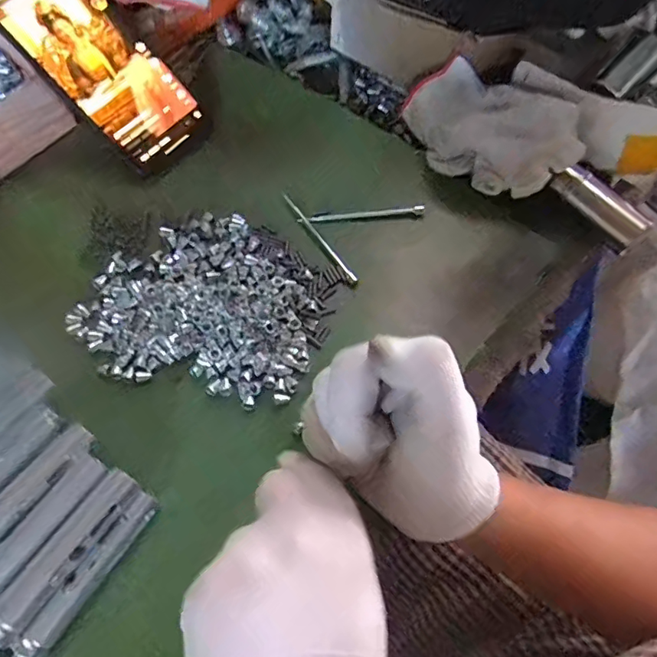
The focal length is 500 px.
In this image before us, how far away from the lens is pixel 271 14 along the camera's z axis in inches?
17.32

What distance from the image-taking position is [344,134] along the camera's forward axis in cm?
38.6

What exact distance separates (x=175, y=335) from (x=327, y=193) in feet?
0.496

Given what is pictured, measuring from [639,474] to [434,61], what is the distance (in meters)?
0.461

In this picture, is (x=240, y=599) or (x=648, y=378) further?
(x=648, y=378)

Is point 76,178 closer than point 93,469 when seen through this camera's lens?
No

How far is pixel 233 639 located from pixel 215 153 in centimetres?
31.7

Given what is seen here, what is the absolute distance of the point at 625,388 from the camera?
52.9 cm

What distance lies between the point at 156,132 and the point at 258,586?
32.1 centimetres

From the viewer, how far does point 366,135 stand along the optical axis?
390 millimetres

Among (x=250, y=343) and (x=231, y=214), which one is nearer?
(x=250, y=343)

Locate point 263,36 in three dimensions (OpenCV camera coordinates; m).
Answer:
(-0.057, -0.256, 0.443)

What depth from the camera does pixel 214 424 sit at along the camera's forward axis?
11.96 inches

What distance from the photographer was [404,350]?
21.0 cm

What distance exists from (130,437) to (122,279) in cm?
10.9

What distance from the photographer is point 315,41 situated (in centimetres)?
43.2

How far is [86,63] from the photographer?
35.5 cm

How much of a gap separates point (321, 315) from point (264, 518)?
14.7cm

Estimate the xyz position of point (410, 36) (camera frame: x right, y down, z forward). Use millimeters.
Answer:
(60, -214, 370)

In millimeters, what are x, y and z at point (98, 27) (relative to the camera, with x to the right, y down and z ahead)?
(-164, -214, 359)

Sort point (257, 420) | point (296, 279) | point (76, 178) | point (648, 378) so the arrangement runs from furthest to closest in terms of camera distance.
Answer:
point (648, 378) > point (76, 178) > point (296, 279) > point (257, 420)

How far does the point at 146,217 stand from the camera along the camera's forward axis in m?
0.362

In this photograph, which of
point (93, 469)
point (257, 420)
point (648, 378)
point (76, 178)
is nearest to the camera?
point (93, 469)
